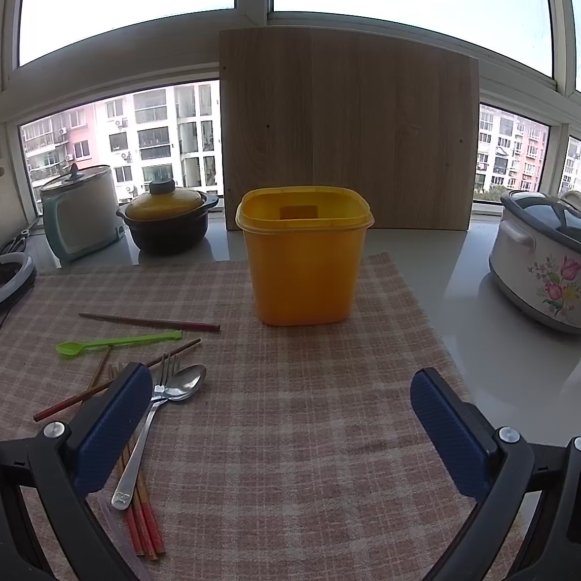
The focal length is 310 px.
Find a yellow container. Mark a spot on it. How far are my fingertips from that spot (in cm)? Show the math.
Where the fingertips would meet: pixel (281, 360), depth: about 12.9 cm
Yellow container: pixel (302, 234), depth: about 30.2 cm
Forward = object depth - fingertip depth = 30.2 - 12.9 = 17.3 cm
Right of the fingertips: about 2.3 cm
Down from the fingertips: about -7.5 cm
Straight-line distance = sqrt(forward^2 + right^2 + down^2) = sqrt(17.3^2 + 2.3^2 + (-7.5)^2) = 19.0 cm
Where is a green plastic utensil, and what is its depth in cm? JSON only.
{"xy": [69, 348], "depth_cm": 32.7}
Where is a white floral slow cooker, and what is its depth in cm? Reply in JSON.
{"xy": [534, 259], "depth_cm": 32.6}
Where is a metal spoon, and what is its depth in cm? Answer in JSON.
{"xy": [184, 383], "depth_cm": 29.4}
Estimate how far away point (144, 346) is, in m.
0.351
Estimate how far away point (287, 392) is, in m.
0.298
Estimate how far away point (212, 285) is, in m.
0.458
